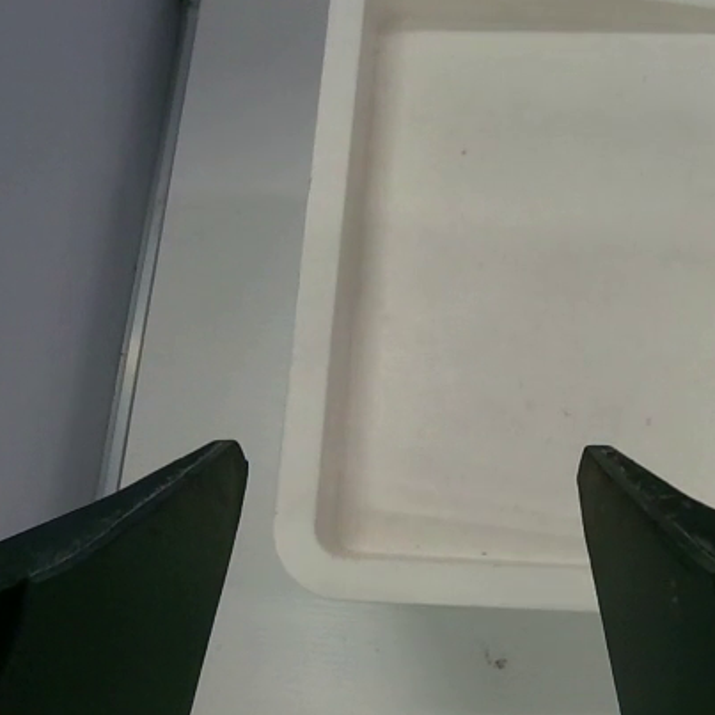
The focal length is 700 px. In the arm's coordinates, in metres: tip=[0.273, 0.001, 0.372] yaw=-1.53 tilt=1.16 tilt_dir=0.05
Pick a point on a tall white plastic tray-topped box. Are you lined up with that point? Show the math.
Tall white plastic tray-topped box: pixel (554, 235)
Going straight down, the gripper lands at: (422, 508)
Offset right in the picture ≈ 0.054 m
Offset up in the picture ≈ 0.112 m
Picture right, in the arm's axes = (cos(yaw), sin(yaw)) = (cos(-1.53), sin(-1.53)) = (0.041, -0.999)
Picture up, in the arm's axes = (-sin(yaw), cos(yaw)) = (0.999, 0.041)
Move = offset right * picture right + offset up * picture up = 0.054 * (0.041, -0.999) + 0.112 * (0.999, 0.041) = (0.114, -0.049) m
New position = tip + move = (0.273, 0.001) + (0.114, -0.049) = (0.387, -0.048) m
Length of the move = sqrt(0.114^2 + (-0.049)^2) = 0.124 m
Lined up (within 0.02 m)? 0.124 >= 0.02, so no
